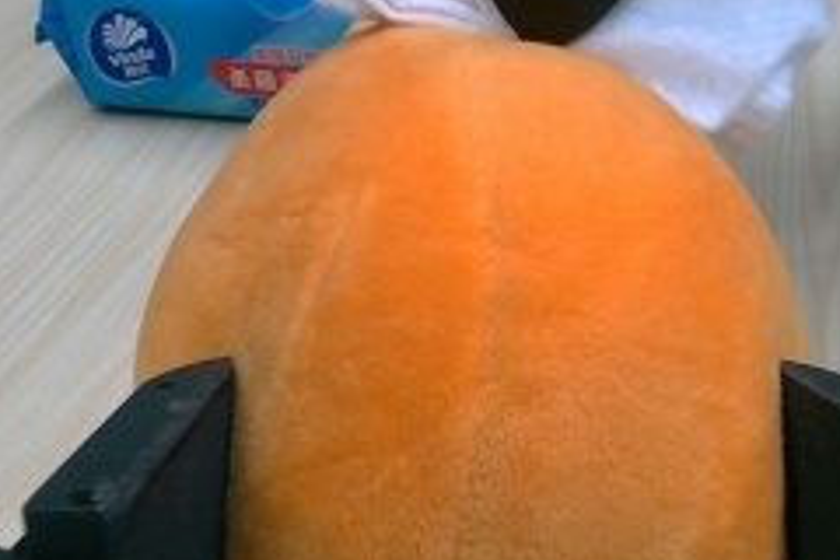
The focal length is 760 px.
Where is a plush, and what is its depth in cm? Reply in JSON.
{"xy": [474, 264], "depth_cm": 7.7}
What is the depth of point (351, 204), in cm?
8.2
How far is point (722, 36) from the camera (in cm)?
12.9
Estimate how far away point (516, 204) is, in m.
0.079
